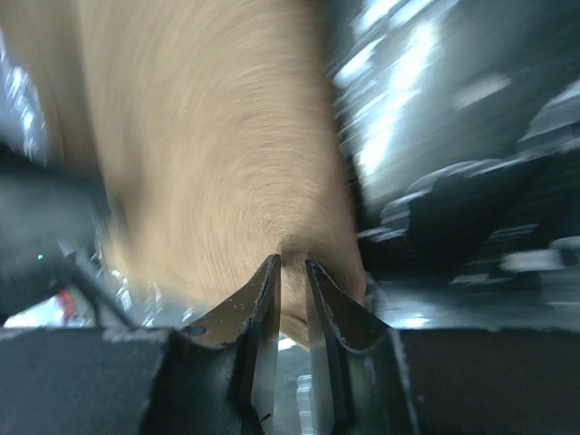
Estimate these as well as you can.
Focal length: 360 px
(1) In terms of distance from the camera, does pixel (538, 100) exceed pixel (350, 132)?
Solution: No
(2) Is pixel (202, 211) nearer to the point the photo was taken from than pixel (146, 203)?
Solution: Yes
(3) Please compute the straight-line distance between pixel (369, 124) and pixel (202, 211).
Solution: 4.0 inches
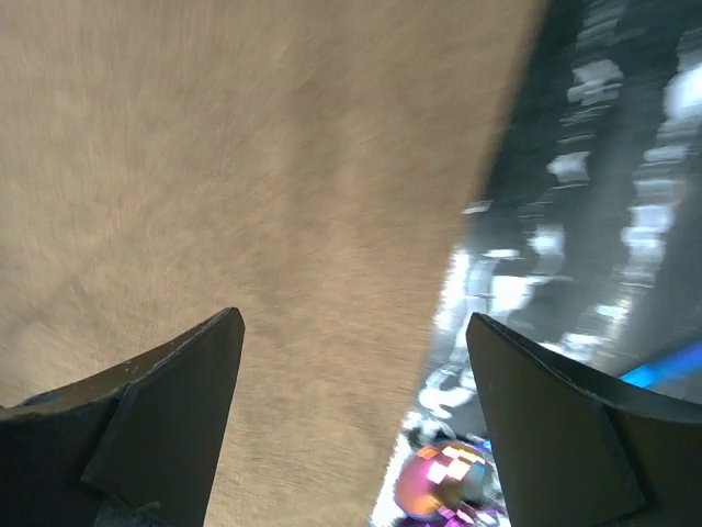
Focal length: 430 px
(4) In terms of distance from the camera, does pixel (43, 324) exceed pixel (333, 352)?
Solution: Yes
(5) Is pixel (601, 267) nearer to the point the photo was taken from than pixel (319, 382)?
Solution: Yes
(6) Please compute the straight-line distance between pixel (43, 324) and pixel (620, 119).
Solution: 14.5 inches
